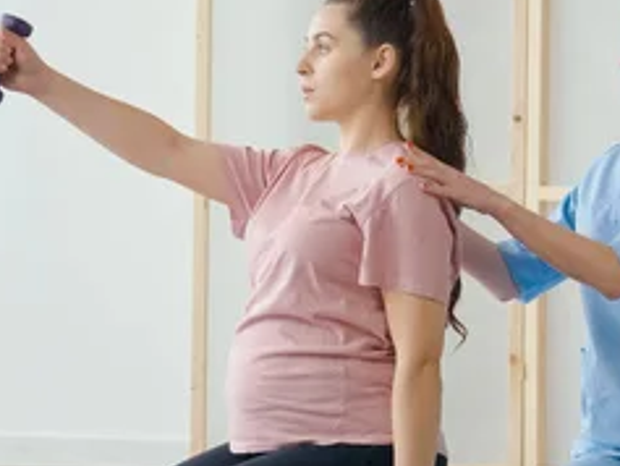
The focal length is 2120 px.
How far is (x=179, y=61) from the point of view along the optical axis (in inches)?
248

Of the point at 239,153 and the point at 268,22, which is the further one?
the point at 268,22

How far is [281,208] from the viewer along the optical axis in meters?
3.35

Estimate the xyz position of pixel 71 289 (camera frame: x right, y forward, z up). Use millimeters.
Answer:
(-710, 6306, -168)

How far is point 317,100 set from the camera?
10.9ft

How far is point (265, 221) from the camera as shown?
3.35 m

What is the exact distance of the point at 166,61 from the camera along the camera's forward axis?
6291 millimetres

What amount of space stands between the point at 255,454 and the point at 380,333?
270mm

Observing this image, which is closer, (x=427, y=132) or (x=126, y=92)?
(x=427, y=132)

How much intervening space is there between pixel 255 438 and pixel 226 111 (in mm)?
2986

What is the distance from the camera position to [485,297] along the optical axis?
5994mm

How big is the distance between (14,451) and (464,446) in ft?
4.47

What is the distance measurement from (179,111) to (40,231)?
1.82 ft

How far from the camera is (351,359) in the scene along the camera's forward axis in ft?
10.5

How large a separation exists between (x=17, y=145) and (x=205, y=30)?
70 cm

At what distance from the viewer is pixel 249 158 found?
11.2 ft

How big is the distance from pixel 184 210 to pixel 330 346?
10.1ft

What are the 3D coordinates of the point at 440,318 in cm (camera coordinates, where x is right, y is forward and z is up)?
(20, 316, -13)

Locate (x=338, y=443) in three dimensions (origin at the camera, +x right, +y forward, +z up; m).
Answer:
(0.04, 3.19, -0.32)

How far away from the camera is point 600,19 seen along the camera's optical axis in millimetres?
5962

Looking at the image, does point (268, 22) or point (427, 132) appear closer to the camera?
point (427, 132)
